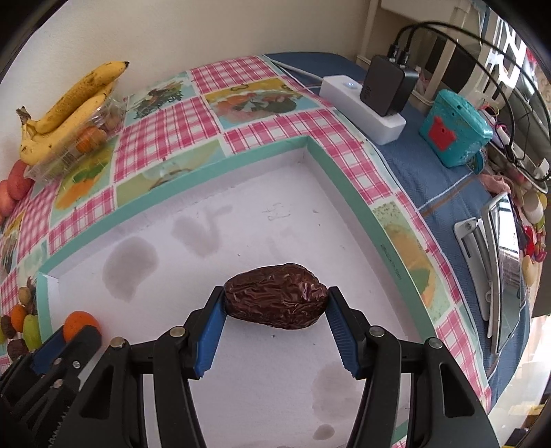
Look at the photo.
Would a camera move just long enough to touch the white power strip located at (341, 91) be too short to touch the dark brown fruit located at (282, 296)?
no
A horizontal line sweeps up the photo from the bottom edge. Which of the white power strip or the dark brown fruit located at (282, 296) does it touch first?
the dark brown fruit
When painting this scene from back to front, would the dark brown fruit located at (282, 296) be painted before the white power strip?
no
